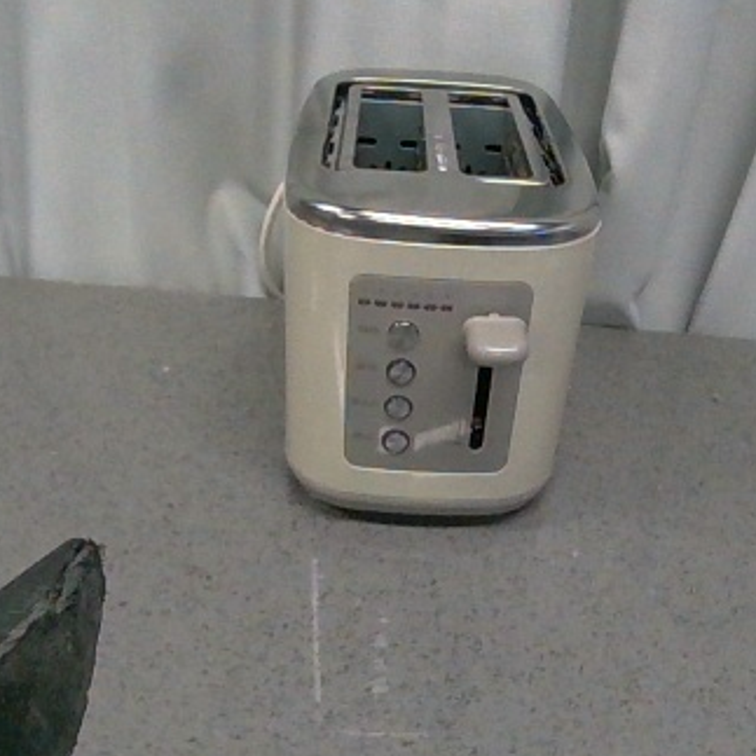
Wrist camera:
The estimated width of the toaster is 142 millimeters.
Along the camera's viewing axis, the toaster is 409 millimeters out.
